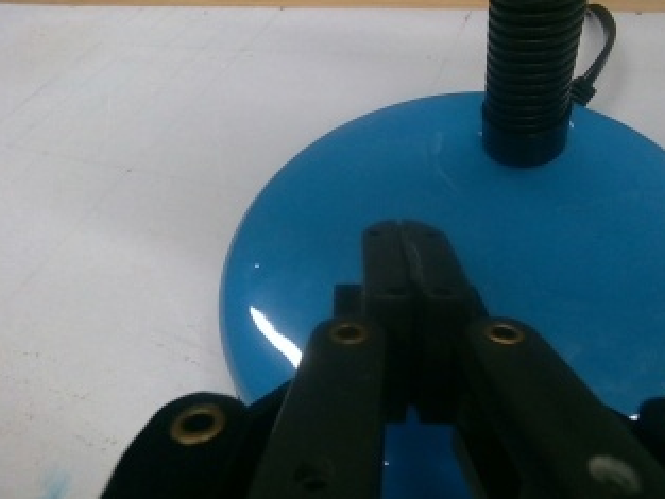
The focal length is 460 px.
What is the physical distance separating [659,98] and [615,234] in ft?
0.33

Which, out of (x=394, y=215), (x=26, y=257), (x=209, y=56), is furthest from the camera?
(x=209, y=56)

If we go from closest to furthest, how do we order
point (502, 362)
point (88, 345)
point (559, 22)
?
point (502, 362)
point (559, 22)
point (88, 345)

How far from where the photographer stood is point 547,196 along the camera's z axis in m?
0.12

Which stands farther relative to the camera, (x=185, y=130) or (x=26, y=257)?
(x=185, y=130)

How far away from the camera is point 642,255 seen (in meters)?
0.11

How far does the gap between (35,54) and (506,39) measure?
0.35 meters

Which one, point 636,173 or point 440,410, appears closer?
point 440,410

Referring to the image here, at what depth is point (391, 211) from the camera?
131 millimetres

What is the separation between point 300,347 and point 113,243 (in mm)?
118

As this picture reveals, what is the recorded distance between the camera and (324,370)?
0.06 meters

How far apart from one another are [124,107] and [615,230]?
0.25 meters

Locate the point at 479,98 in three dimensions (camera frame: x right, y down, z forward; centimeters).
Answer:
(5.0, -5.2, 15.5)

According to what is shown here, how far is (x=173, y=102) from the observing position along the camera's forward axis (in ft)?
0.83

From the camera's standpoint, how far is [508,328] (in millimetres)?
71

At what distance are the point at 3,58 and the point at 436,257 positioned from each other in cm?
38.4

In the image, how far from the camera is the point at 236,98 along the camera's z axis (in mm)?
241

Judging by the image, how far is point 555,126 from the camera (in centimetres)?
12.3

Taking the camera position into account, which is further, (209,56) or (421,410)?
(209,56)

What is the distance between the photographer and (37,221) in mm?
212

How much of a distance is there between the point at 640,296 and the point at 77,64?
341 millimetres

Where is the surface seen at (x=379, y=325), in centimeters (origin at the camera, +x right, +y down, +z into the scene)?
(0.8, 1.2, 7.3)

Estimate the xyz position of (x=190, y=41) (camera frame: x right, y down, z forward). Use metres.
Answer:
(-0.089, -0.132, 0.296)
